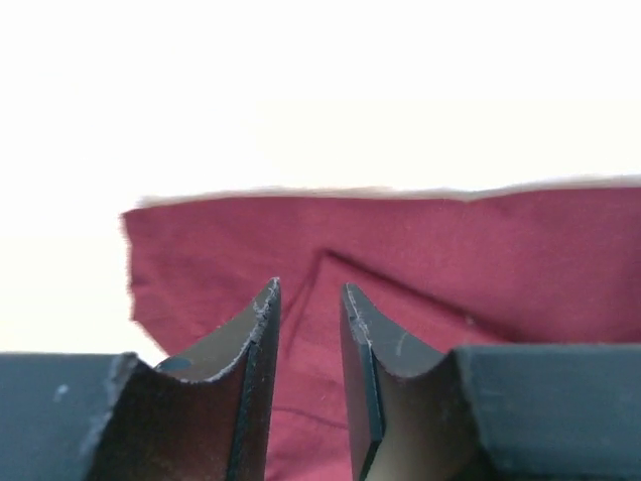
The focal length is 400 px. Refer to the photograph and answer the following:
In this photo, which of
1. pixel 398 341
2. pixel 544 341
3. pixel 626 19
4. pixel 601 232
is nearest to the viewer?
pixel 398 341

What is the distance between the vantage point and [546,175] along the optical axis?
0.651ft

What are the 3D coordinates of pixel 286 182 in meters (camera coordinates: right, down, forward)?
(-0.018, -0.031, 0.211)

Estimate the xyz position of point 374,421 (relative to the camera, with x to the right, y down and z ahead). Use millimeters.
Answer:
(9, 32, 69)

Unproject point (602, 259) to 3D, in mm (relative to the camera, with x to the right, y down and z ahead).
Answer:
(148, 10, 205)

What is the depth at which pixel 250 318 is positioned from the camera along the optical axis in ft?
0.352

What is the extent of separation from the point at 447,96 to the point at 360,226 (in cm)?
7.7

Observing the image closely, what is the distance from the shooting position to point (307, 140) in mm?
203

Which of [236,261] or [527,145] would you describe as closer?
[527,145]

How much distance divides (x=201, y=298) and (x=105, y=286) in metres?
0.066

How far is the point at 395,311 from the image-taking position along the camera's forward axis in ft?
0.731

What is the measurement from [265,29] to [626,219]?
201mm

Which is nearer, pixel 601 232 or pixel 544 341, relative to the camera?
pixel 601 232

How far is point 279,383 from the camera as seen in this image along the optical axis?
0.246 meters

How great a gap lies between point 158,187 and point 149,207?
0.53 inches

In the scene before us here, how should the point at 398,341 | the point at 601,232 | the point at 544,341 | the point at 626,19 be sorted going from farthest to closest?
the point at 544,341
the point at 601,232
the point at 626,19
the point at 398,341

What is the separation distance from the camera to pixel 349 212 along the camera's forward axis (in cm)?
20.7

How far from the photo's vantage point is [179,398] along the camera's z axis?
45 millimetres

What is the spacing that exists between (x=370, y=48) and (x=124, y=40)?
12.1cm

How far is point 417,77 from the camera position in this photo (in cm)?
18.8

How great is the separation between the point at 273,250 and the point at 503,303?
13.0 cm

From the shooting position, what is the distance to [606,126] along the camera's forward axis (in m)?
0.188
